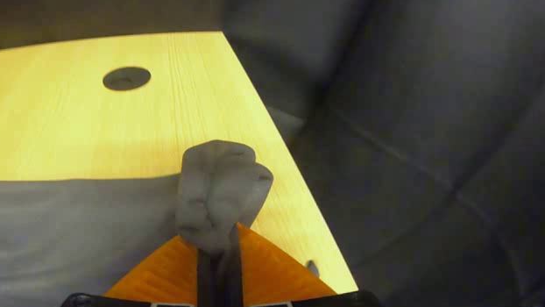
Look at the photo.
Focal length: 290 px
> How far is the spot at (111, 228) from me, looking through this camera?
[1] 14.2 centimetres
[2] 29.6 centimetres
1
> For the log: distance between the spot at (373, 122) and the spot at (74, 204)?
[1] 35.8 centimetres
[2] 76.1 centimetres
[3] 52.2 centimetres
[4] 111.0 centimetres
1
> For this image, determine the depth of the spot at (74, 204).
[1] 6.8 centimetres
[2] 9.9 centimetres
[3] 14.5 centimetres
3
